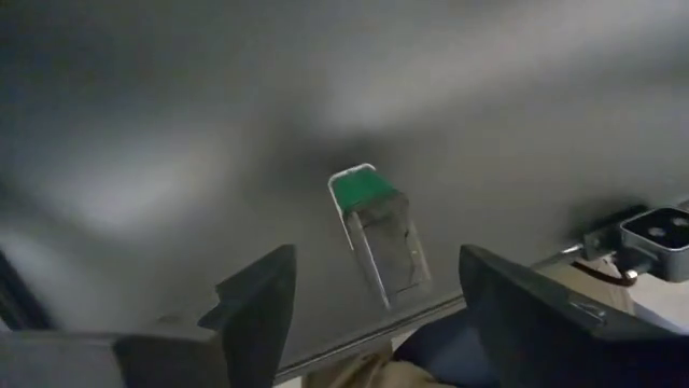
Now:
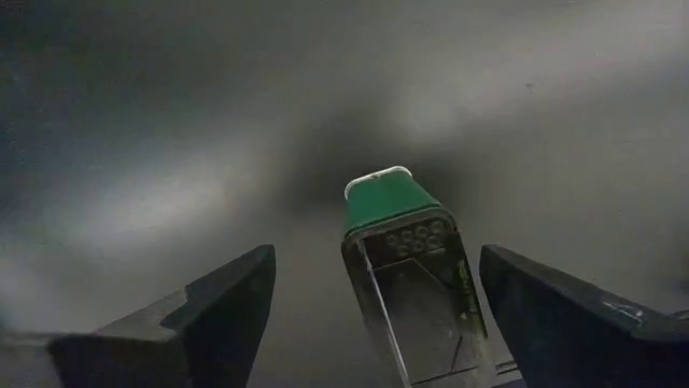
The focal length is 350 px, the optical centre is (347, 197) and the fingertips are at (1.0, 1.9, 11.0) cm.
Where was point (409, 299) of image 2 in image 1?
[384, 243]
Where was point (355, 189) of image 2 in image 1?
[338, 181]
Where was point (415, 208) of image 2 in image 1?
[384, 192]
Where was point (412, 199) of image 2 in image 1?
[381, 187]
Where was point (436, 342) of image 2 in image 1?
[399, 269]
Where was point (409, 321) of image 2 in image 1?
[384, 257]
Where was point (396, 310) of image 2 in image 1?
[377, 251]
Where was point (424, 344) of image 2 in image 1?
[393, 270]
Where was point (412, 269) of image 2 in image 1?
[385, 227]
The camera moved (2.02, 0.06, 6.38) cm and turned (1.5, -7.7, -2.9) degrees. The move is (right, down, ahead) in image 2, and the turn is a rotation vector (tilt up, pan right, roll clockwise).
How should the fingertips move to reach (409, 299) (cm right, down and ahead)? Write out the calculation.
Match in image 1: (384, 243)
Lens distortion: small
Corrected for the turn = (384, 243) rotated by (-1.5, 7.7, 2.9) degrees = (430, 257)
Parallax in y = 257 − 299 = -42 px
Pixels from centre = 257 − 197 = 60 px
Depth = (focal length × move down − pixels from centre × move ahead) ÷ parallax = (350 × 0.06 − 60 × 6.38) ÷ (-42) = (21 − 382.8) ÷ (-42) = -361.8 ÷ (-42) = 8.6 cm
Right of the camera = (x − centre x) × depth ÷ focal length = (409 − 347) × 8.6 ÷ 350 = 1.5 cm
Down from the camera = (y − centre y) × depth ÷ focal length = (299 − 197) × 8.6 ÷ 350 = 2.5 cm
Offset = (right, down, depth) − fingertips = (1.5, 2.5, 8.6) − (1.0, 1.9, 11.0) = (0.5, 0.6, -2.4) cm
Would closing now pinch that exact spot? yes
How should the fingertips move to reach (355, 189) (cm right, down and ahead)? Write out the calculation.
Match in image 1: (338, 181)
Lens distortion: small
Corrected for the turn = (338, 181) rotated by (-1.5, 7.7, 2.9) degrees = (386, 191)
Parallax in x = 386 − 355 = 31 px
Pixels from centre = 386 − 347 = 39 px
Depth = (focal length × move right − pixels from centre × move ahead) ÷ parallax = (350 × 2.02 − 39 × 6.38) ÷ 31 = (707 − 248.82) ÷ 31 = 458.18 ÷ 31 = 14.8 cm
Right of the camera = (x − centre x) × depth ÷ focal length = (355 − 347) × 14.8 ÷ 350 = 0.3 cm
Down from the camera = (y − centre y) × depth ÷ focal length = (189 − 197) × 14.8 ÷ 350 = -0.3 cm
Offset = (right, down, depth) − fingertips = (0.3, -0.3, 14.8) − (1.0, 1.9, 11.0) = (-0.7, -2.2, 3.8) cm
Would closing now pinch that exact spot? no
